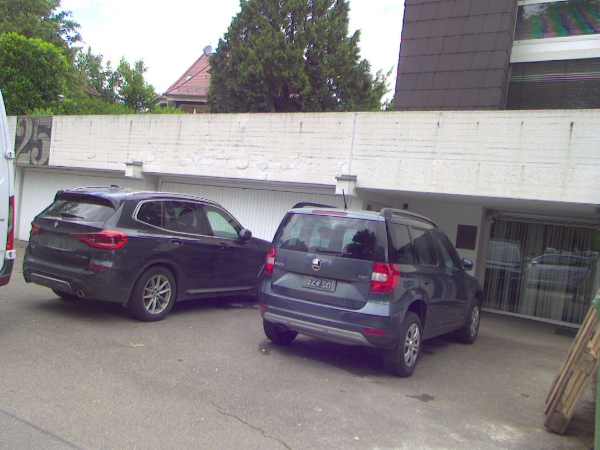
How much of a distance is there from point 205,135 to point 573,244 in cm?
774

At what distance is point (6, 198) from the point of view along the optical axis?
5.27 metres

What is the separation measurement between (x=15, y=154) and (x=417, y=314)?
4.51 metres

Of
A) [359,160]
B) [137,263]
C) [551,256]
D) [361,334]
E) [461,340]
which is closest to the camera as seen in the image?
[361,334]

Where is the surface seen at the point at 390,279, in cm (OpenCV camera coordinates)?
(85, 49, 489)

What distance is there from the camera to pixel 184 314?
23.8 ft

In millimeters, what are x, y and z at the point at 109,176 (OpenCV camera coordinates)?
(-4997, -1217, 13324)

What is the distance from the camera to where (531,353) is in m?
7.41

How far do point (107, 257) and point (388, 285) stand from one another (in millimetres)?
3210

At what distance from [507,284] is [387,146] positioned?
414 centimetres

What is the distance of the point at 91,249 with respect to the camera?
19.4 feet

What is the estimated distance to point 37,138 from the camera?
1387 centimetres

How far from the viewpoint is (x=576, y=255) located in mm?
10353

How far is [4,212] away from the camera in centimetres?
524

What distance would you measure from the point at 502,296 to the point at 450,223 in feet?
6.08

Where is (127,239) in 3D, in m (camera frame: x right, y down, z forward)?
(-2.11, 0.17, 6.22)

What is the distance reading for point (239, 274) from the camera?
8020 mm

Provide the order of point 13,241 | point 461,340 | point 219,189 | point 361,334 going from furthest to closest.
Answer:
point 219,189, point 461,340, point 13,241, point 361,334

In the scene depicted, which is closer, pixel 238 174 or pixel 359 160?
pixel 359 160

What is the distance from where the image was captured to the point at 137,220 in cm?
637

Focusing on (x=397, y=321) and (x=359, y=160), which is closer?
(x=397, y=321)

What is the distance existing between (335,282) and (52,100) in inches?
541
